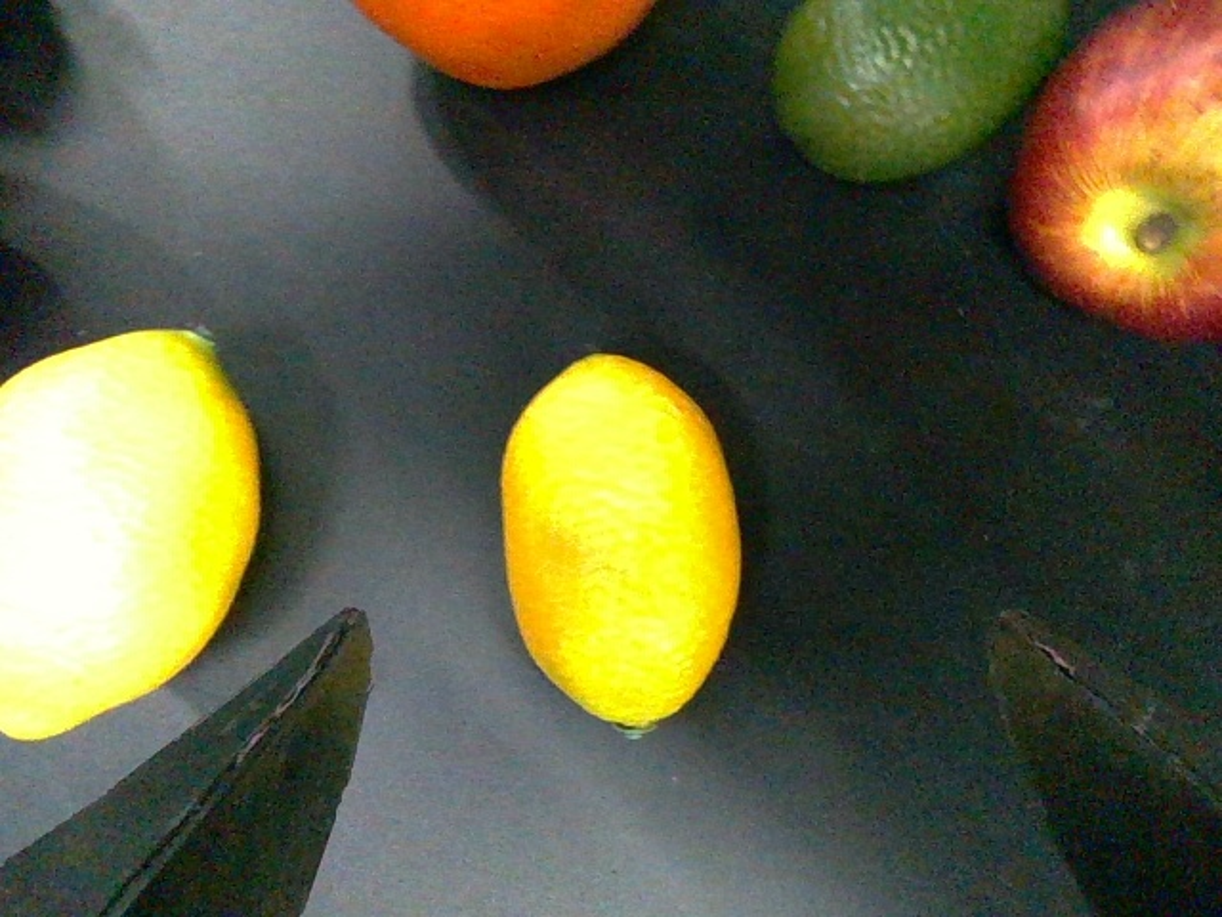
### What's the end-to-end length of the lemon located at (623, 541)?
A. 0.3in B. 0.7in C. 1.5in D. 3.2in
D

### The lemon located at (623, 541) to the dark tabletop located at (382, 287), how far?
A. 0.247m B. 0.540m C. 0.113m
C

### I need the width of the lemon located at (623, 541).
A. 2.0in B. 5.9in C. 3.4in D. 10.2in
A

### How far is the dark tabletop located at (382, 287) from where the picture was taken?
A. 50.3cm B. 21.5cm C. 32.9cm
B

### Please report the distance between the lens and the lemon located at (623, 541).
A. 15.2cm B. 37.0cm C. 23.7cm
A

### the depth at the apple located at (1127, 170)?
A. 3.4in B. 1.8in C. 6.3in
C

